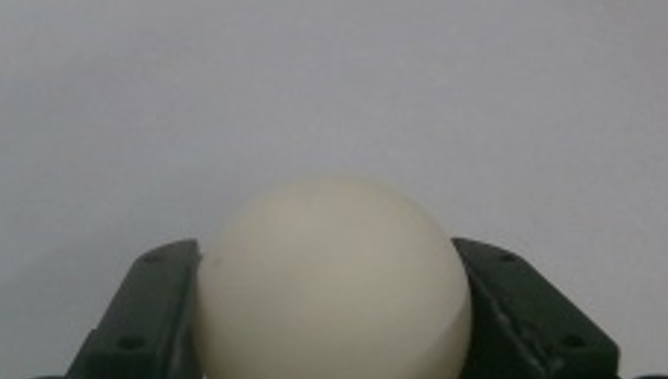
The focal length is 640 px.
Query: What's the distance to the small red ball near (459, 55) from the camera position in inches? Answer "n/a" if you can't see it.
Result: n/a
Query: Checking: how far is point (339, 148) from my camera right now in inches?
Result: 7.0 inches
